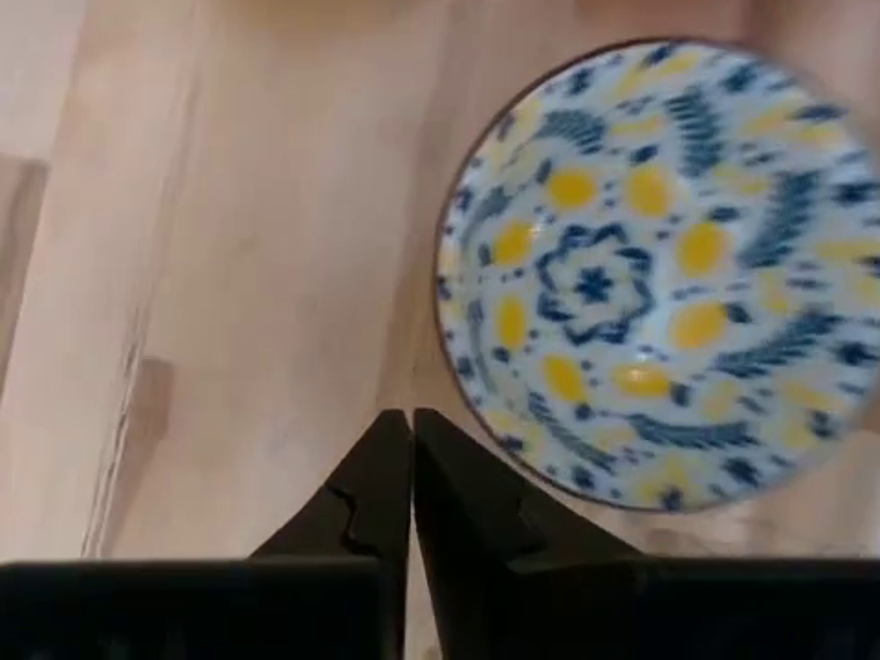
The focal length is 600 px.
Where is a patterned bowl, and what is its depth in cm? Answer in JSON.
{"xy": [670, 259], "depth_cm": 19.4}
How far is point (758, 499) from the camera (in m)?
0.210
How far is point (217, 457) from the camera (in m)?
0.207
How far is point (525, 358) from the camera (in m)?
0.191
